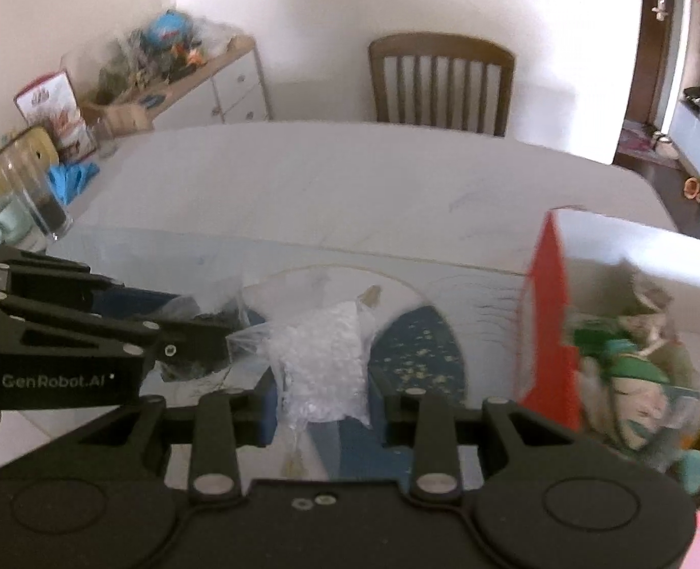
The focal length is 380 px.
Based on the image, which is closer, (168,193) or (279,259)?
(279,259)

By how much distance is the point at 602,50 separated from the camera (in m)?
0.835

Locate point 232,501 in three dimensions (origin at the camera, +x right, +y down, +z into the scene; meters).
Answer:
(-0.018, 0.035, 0.052)

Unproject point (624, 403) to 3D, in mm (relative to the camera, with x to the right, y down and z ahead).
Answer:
(171, 72, 181)

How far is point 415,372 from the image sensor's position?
30.1 centimetres

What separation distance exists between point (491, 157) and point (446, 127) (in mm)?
776

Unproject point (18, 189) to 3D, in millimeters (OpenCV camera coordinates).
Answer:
(-513, -152, 407)

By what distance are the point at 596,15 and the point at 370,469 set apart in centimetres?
132.2

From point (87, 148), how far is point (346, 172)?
2.145 feet

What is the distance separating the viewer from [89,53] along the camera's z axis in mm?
724

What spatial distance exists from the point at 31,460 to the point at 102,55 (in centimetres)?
119.6

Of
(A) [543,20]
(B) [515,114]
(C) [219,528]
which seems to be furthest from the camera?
(B) [515,114]

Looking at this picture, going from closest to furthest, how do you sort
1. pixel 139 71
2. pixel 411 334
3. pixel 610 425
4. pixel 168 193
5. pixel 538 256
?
1. pixel 610 425
2. pixel 538 256
3. pixel 411 334
4. pixel 168 193
5. pixel 139 71

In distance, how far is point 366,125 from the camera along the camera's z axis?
59.2 cm

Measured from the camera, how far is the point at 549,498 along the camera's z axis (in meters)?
0.049

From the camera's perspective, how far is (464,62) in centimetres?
101.1

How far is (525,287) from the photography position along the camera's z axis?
0.315 meters

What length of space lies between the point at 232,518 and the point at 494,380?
0.280m

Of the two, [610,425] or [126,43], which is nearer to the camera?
[610,425]

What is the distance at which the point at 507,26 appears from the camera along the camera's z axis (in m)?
0.897

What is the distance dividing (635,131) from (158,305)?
125.97 inches

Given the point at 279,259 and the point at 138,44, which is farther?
the point at 138,44

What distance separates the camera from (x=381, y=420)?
0.105 meters
